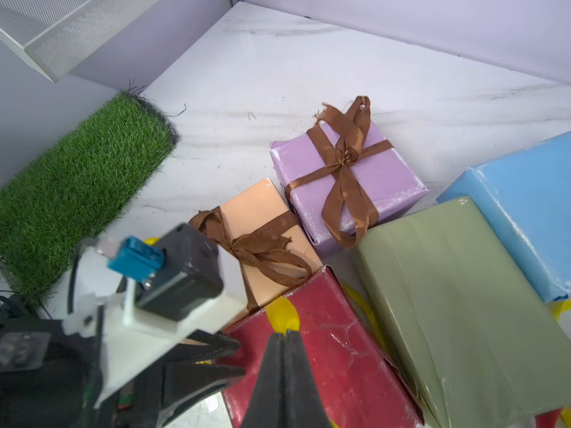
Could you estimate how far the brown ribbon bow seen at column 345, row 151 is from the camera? 11.0 in
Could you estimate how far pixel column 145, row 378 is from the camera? 5.4 in
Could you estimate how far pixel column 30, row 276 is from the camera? 13.9 in
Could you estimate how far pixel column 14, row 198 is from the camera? 15.8 in
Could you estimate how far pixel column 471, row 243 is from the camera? 9.6 in
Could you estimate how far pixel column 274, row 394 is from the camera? 2.6 in
